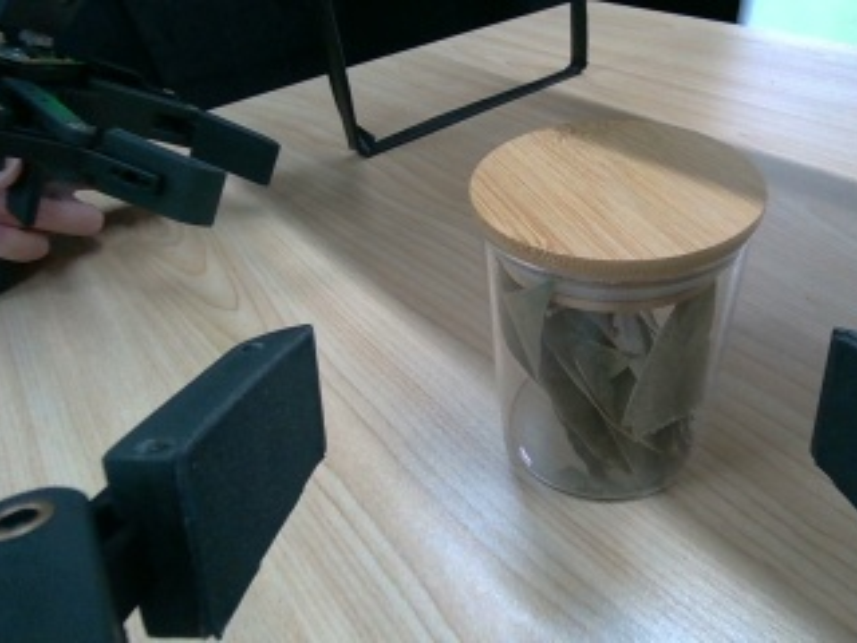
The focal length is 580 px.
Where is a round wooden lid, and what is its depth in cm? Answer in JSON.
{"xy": [617, 199], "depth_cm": 12.8}
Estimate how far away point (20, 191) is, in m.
0.22
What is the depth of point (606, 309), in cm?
12.3
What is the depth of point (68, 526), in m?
0.05
